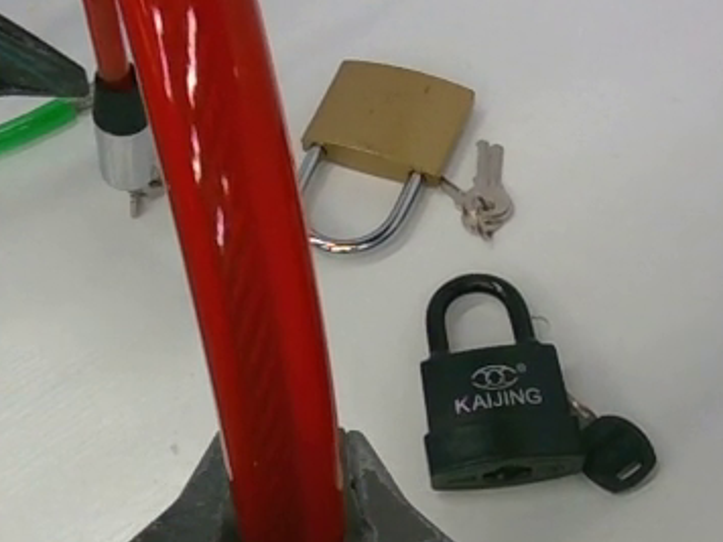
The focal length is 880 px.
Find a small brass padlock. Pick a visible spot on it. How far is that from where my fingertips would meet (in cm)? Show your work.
Where the fingertips would meet: pixel (297, 447), depth: about 15.0 cm
Small brass padlock: pixel (390, 116), depth: about 40.0 cm
Ahead = object depth - fingertip depth = 40.0 - 15.0 = 25.0 cm
Right of the fingertips: about 4.0 cm
Down from the fingertips: about -12.2 cm
Straight-line distance = sqrt(ahead^2 + right^2 + down^2) = sqrt(25.0^2 + 4.0^2 + (-12.2)^2) = 28.1 cm
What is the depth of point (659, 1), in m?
0.426
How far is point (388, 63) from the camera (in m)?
0.434
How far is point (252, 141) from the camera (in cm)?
7.9
